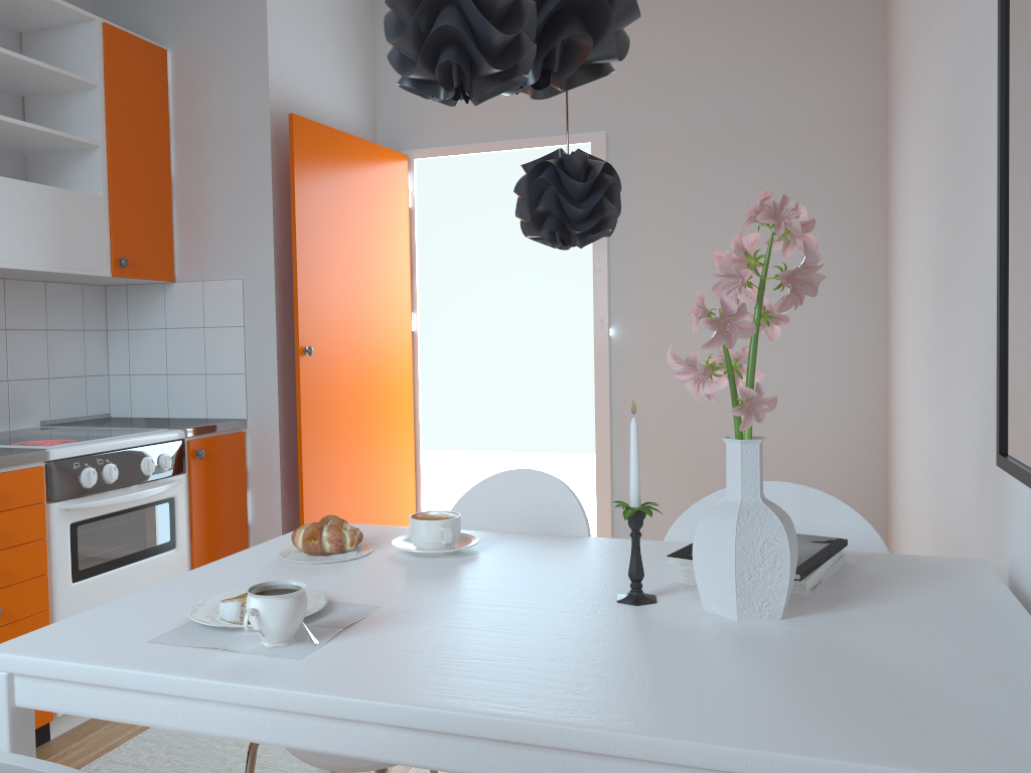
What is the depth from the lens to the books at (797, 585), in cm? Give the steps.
Edges: (667, 563), (845, 555)
Actual span across the view ~ 28.6 cm
Span in the image = sqrt((845 - 667)**2 + (563 - 555)**2) = 178 px
Focal length ~ 890 px
Depth = focal length * actual span / span in the image = 890 * 28.6 / 178 = 143.0 cm
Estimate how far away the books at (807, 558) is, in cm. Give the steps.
Edges: (668, 555), (836, 555)
Actual span across the view ~ 27.0 cm
Span in the image = 836 - 668 = 168 px
Depth = focal length * actual span / span in the image = 890 * 27.0 / 168 = 143.0 cm
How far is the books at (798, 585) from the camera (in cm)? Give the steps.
Edges: (667, 562), (846, 553)
Actual span across the view ~ 28.8 cm
Span in the image = sqrt((846 - 667)**2 + (562 - 553)**2) = 179 px
Depth = focal length * actual span / span in the image = 890 * 28.8 / 179 = 143.2 cm
